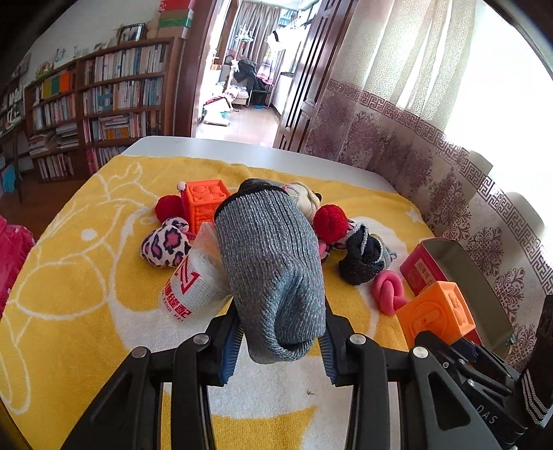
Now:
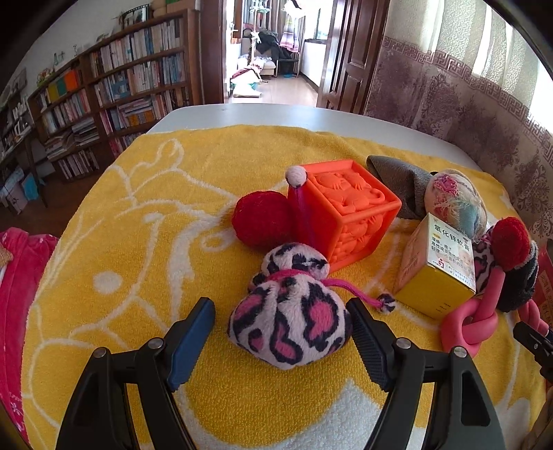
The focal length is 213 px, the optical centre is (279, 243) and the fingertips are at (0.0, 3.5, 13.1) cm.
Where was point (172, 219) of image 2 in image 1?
[128, 206]
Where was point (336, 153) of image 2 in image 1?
[236, 178]
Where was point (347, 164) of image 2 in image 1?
[216, 182]
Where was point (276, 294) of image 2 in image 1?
[158, 230]
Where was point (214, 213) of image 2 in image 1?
[149, 206]
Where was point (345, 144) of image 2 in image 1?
[247, 172]
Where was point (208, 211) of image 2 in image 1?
[146, 205]
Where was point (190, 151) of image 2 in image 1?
[146, 172]
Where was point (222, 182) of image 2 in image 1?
[159, 192]
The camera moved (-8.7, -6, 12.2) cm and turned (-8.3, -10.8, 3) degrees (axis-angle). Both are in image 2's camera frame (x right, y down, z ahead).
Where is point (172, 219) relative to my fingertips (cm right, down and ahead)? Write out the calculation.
Match in image 1: (128, 206)
Lens distortion: too large to triangulate
Estimated depth ≈ 15.0 cm
Right of the camera ≈ -8.4 cm
Down from the camera ≈ -1.9 cm
From the fingertips = (right, down, depth) - fingertips = (-8.4, -1.9, 15.0) - (0.0, 3.5, 13.1) = (-8.4, -5.4, 1.9) cm
Would the fingertips close on that exact spot? no
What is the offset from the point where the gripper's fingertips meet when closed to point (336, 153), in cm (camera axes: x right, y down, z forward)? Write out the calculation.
Match in image 1: (236, 178)
Lens distortion: too large to triangulate
Estimated depth ≈ 23.9 cm
Right of the camera ≈ 7.0 cm
Down from the camera ≈ -11.2 cm
From the fingertips = (right, down, depth) - fingertips = (7.0, -11.2, 23.9) - (0.0, 3.5, 13.1) = (7.0, -14.7, 10.8) cm
Would the fingertips close on that exact spot? no
